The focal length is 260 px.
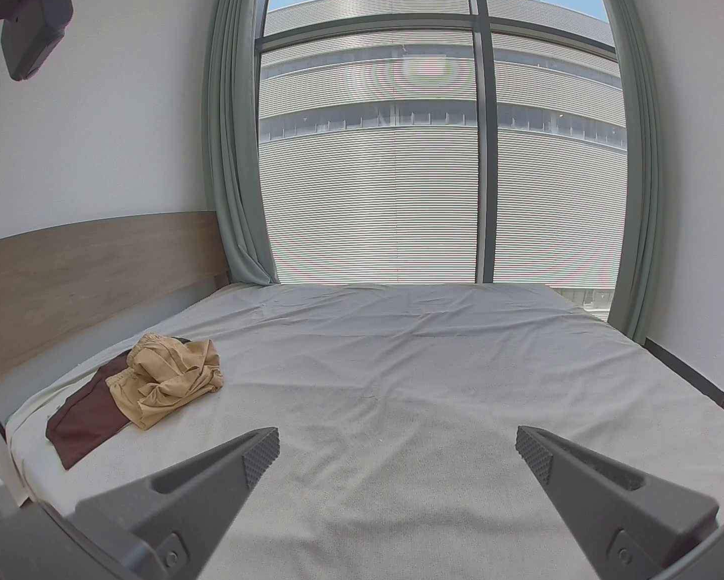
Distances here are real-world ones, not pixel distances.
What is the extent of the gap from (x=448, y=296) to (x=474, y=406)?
2.490 ft

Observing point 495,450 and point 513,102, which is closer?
point 495,450

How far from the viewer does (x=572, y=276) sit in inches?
49.43

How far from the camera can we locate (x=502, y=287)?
4.116ft

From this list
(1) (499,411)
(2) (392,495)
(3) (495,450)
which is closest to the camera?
(2) (392,495)

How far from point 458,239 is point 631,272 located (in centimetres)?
109.6

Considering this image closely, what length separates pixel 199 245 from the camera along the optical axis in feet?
4.550

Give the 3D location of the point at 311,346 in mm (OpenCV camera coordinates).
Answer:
(-155, 169, 782)

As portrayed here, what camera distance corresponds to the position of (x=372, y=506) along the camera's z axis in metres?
0.289

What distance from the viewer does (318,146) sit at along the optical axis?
143.3 cm

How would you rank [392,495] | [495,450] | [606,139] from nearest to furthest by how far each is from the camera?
[392,495] < [495,450] < [606,139]

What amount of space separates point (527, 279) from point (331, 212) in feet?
4.031

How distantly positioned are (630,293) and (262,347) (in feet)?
6.266

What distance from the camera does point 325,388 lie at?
1.871ft

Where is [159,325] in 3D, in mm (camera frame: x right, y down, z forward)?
(-881, 144, 976)

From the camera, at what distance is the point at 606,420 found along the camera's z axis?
1.068 feet

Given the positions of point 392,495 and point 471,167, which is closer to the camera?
point 392,495

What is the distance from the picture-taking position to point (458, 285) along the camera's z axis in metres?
1.332

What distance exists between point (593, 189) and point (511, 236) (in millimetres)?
615

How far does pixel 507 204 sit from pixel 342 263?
3.352 feet

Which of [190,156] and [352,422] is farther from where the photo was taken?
[190,156]

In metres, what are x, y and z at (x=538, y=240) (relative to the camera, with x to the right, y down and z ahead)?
(0.998, -0.294, 1.262)

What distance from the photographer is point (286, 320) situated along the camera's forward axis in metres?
0.988
